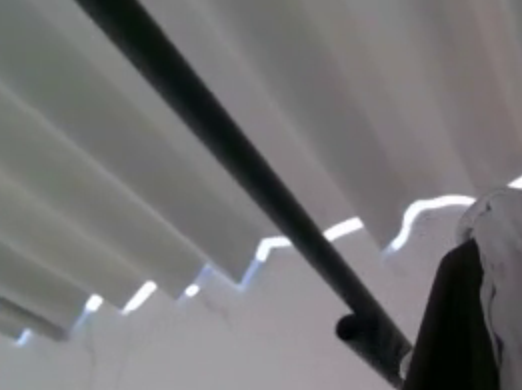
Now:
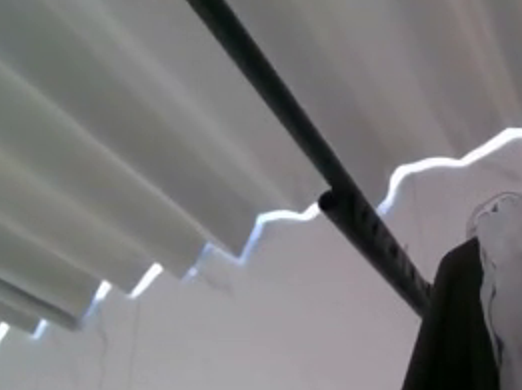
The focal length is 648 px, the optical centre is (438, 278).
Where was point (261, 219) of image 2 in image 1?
[264, 244]
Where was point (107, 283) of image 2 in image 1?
[97, 296]
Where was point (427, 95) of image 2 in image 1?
[451, 135]
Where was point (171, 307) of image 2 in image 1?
[164, 331]
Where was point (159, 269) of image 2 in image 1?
[152, 287]
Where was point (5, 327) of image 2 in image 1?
out of view
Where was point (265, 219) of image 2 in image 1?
[269, 244]
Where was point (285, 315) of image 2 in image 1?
[282, 350]
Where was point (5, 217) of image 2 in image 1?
out of view
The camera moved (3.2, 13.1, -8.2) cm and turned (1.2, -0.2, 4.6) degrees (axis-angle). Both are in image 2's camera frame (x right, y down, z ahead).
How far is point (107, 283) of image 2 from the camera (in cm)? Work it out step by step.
In image 1: (97, 296)
Lens distortion: small
With the camera's turn undone = (97, 296) rotated by (-1.2, 0.2, -4.6) degrees = (103, 337)
Shift in y = 337 - 283 = 54 px
Pixels from centre = 337 - 278 = 59 px
Depth = (focal length * move down - pixels from centre * move ahead) / shift = (648 * 13.1 - 59 * (-8.2)) / 54 = (8488.8 - (-483.8)) / 54 = 8972.6 / 54 = 166.2 cm
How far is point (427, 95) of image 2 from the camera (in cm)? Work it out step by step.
In image 1: (451, 135)
Lens distortion: small
With the camera's turn undone = (451, 135) rotated by (-1.2, 0.2, -4.6) degrees = (442, 148)
Shift in y = 148 - 95 = 53 px
Pixels from centre = 148 - 278 = -130 px
Depth = (focal length * move down - pixels from centre * move ahead) / shift = (648 * 13.1 - (-130) * (-8.2)) / 53 = (8488.8 - 1066) / 53 = 7422.8 / 53 = 140.1 cm
